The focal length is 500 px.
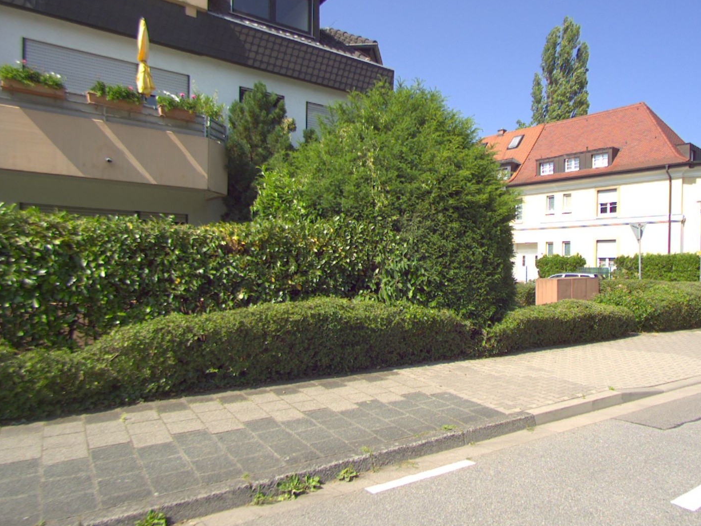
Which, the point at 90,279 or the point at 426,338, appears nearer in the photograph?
the point at 90,279

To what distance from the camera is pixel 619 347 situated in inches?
342

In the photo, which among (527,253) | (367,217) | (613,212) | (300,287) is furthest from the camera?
(527,253)

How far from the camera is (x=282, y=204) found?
8.02m

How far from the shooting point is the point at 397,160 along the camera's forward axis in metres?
7.73

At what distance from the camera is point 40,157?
311 inches

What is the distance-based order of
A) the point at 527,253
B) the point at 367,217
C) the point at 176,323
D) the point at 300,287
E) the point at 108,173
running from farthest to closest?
the point at 527,253 > the point at 108,173 > the point at 367,217 > the point at 300,287 > the point at 176,323

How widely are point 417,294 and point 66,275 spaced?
175 inches

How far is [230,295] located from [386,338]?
212 cm

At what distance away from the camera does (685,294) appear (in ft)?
37.1

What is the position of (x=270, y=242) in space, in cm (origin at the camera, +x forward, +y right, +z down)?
(674, -106, -26)

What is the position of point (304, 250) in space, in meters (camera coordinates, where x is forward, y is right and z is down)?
(7.00, -0.63, -0.17)

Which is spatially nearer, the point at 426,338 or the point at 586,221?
the point at 426,338

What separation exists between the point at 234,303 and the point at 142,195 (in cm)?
499

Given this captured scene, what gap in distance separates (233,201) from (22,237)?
4.98 metres

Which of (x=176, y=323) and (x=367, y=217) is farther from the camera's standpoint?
(x=367, y=217)

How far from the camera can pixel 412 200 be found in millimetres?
7871

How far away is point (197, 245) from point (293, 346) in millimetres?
1782

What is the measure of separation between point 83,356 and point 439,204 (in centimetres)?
502

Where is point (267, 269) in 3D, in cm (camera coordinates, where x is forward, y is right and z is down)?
(667, -109, 8)

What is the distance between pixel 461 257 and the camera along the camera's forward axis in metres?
7.59

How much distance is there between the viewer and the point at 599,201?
101 ft

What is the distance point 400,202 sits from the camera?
25.0 ft
